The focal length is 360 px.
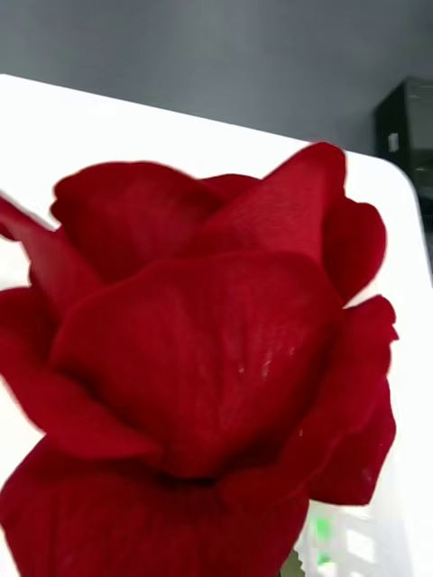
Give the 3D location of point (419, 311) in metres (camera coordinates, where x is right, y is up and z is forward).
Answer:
(0.235, -0.025, 0.399)

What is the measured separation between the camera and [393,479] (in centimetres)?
33.7

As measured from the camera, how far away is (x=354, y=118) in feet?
5.24

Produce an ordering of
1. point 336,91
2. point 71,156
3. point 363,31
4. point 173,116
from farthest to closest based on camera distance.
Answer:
1. point 363,31
2. point 336,91
3. point 173,116
4. point 71,156

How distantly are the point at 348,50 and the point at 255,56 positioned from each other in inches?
22.61

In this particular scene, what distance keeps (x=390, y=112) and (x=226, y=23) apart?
80.1 centimetres

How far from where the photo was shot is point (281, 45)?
5.029 feet

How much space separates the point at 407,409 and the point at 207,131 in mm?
355

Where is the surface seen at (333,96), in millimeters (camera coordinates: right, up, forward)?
(546, 873, 1581)

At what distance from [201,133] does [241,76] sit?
124.6 cm

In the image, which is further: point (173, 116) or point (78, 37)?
point (78, 37)

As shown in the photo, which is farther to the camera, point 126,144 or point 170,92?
point 170,92

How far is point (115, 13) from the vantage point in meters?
1.26

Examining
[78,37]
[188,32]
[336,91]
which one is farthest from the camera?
[336,91]

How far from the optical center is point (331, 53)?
1.65 meters

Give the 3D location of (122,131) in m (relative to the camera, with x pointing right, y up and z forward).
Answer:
(-0.087, 0.154, 0.341)

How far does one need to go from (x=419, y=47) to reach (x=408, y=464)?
2386 mm

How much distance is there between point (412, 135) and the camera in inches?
56.26

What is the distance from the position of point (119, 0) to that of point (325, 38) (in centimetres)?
95.9

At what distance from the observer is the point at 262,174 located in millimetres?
382

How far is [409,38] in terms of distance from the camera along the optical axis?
192.1 centimetres

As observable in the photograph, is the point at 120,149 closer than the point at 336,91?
Yes

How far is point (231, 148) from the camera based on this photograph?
1.241ft
